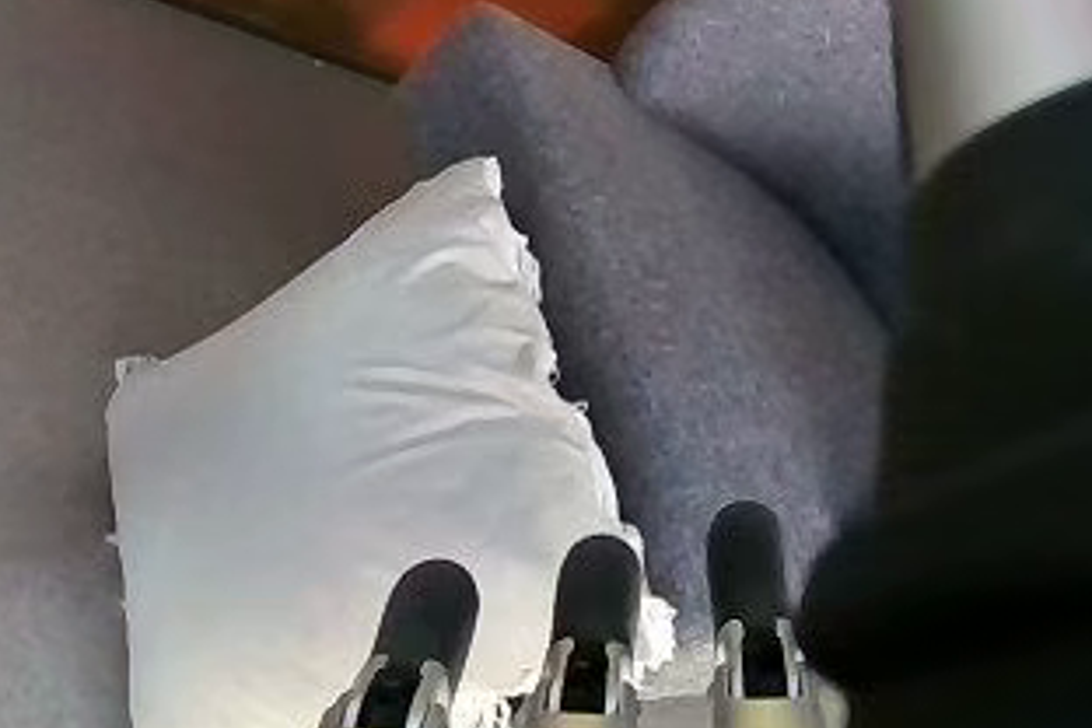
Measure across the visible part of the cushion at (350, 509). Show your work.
True size ≈ 32.7 cm
Edge pixels: (125, 600), (587, 415)
Apparent size = √((587 − 125)² + (600 − 415)²) = 498 px
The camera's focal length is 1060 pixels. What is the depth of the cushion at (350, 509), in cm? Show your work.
Distance = focal length × true size / apparent size = 1060 × 32.7 / 498 = 69.6 cm
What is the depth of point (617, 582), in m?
0.131
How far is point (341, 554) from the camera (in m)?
0.640
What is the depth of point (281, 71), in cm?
132.7
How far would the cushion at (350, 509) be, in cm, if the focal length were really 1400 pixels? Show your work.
Distance = focal length × true size / apparent size = 1400 × 32.7 / 498 = 91.9 cm
